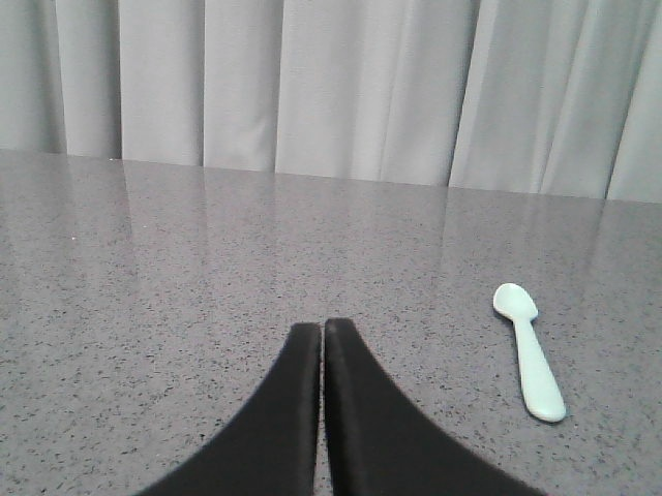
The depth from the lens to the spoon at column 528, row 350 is 34.7 centimeters.
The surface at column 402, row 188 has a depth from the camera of 76.4 centimeters.
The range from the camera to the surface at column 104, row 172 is 76.4 centimeters.
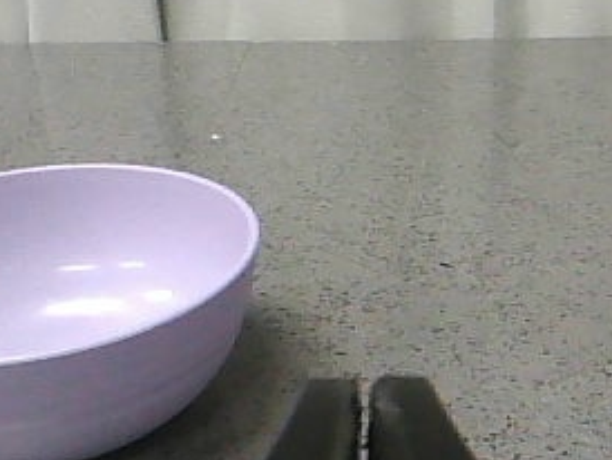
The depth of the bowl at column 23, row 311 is 37.9 centimeters.
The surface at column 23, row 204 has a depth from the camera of 38.5 centimeters.
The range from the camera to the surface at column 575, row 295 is 41.4 centimeters.
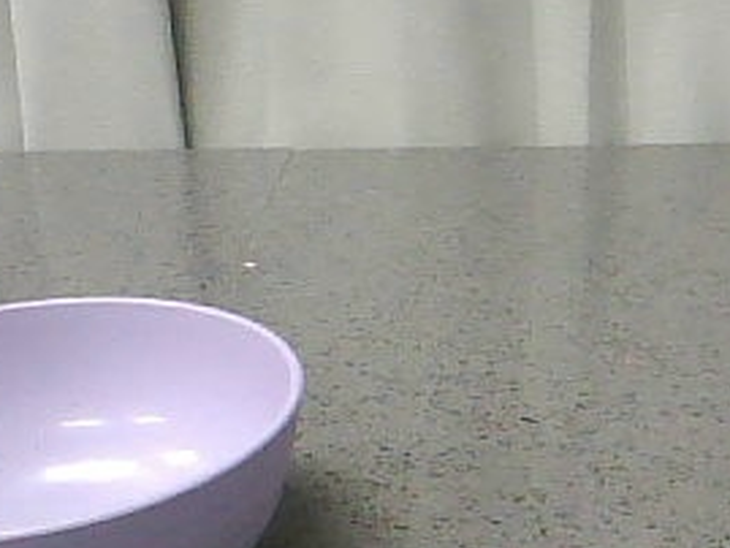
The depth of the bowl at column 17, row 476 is 37.6 centimeters.
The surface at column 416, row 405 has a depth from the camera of 45.7 centimeters.
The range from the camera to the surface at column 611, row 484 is 39.8 centimeters.
